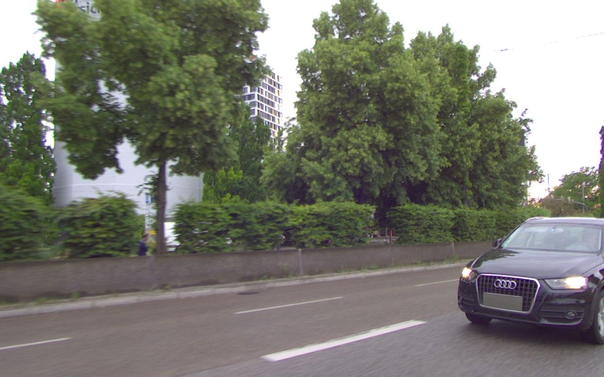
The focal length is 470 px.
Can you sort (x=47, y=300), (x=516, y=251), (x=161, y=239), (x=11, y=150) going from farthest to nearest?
(x=11, y=150)
(x=161, y=239)
(x=47, y=300)
(x=516, y=251)

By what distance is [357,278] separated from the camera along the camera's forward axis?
590 inches

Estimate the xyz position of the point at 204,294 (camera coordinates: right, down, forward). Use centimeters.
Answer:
(-240, 254, 1161)

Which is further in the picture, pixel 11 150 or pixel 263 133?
pixel 263 133

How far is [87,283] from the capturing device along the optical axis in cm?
1064

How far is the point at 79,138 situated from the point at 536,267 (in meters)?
12.6

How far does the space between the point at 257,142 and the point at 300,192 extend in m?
23.8

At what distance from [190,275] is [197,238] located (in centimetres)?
128

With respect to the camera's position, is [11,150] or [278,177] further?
[11,150]

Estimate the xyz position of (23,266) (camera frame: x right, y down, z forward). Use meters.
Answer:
(-5.85, 1.58, 9.86)

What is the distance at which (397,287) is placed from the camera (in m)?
12.0

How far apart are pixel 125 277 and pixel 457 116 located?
20.8m

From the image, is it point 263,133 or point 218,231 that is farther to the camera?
point 263,133

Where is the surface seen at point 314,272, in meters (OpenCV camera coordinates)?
(0.42, 2.66, 15.42)

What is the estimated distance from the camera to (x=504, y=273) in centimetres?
621

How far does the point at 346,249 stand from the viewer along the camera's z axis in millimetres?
16665

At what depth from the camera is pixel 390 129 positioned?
71.8ft

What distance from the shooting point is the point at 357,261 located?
16964mm

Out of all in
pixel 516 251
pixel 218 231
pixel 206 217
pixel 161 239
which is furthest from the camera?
pixel 161 239

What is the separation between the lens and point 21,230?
10275mm

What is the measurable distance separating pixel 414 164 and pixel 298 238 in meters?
7.36

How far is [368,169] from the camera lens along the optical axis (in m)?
20.2

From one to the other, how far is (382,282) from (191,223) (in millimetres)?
5661
